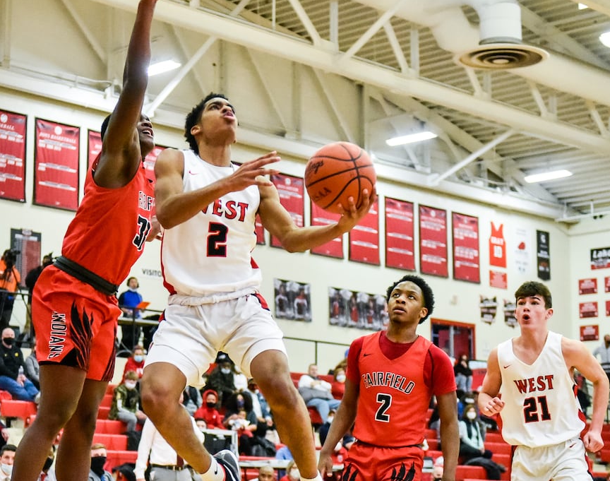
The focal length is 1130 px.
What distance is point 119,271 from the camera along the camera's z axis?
5.45 meters

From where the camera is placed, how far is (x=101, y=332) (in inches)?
210

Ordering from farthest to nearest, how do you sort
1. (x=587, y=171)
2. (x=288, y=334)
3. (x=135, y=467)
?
1. (x=587, y=171)
2. (x=288, y=334)
3. (x=135, y=467)

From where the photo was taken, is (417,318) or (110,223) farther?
(417,318)

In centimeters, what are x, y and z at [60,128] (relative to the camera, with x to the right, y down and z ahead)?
(-452, -207, 2092)

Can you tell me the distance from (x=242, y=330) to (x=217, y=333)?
0.13m

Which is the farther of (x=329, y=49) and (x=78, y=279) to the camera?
(x=329, y=49)

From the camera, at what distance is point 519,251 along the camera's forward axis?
29.8m

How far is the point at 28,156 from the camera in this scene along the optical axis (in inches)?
803

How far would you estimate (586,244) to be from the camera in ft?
102

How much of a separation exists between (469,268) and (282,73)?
7155 mm

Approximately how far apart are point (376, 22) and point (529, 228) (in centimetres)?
1282

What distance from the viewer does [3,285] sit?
17.8m

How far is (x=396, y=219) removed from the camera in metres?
26.8

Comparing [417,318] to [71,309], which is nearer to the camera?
[71,309]

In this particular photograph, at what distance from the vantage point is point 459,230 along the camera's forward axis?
92.4 feet

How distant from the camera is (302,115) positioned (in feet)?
82.2

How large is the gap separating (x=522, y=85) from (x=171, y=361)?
21054mm

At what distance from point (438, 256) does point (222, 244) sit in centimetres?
2223

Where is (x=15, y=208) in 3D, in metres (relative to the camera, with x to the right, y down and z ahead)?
(-5.13, -0.56, 20.05)

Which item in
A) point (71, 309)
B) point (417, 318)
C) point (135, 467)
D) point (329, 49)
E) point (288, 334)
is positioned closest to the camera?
point (71, 309)

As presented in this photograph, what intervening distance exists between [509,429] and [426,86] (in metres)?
14.9

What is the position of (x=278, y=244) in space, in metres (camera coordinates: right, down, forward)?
(-0.56, 0.09, 23.73)
